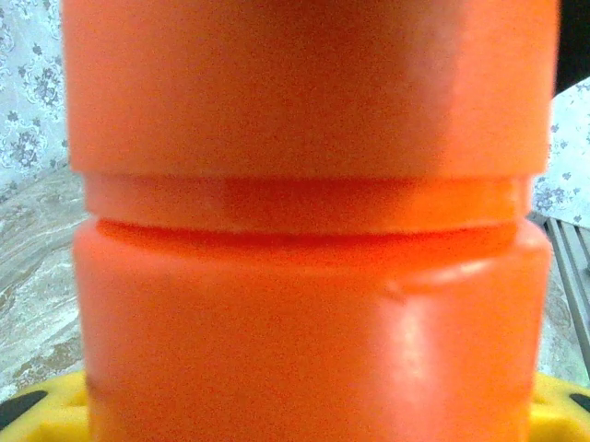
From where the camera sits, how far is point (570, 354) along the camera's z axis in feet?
1.36

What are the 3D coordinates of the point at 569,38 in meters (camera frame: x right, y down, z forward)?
(0.060, -0.041, 0.079)

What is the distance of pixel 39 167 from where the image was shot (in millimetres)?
492

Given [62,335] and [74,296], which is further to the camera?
[74,296]

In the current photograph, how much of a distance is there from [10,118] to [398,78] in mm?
546

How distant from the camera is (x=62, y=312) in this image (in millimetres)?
346

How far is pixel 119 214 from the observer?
0.169 ft

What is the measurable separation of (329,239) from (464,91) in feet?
0.08

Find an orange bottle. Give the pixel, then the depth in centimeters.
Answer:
(304, 322), 4.3 centimeters

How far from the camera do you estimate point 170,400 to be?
4.8cm

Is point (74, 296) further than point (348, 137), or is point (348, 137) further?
point (74, 296)

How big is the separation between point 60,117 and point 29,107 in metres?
0.05

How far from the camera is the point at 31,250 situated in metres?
0.39

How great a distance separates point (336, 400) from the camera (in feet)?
0.15

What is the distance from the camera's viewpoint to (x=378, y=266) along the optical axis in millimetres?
44

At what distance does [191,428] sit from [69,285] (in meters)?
0.39

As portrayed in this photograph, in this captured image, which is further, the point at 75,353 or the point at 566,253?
the point at 566,253

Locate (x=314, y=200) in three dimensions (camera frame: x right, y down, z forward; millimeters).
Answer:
(2, -3, 44)
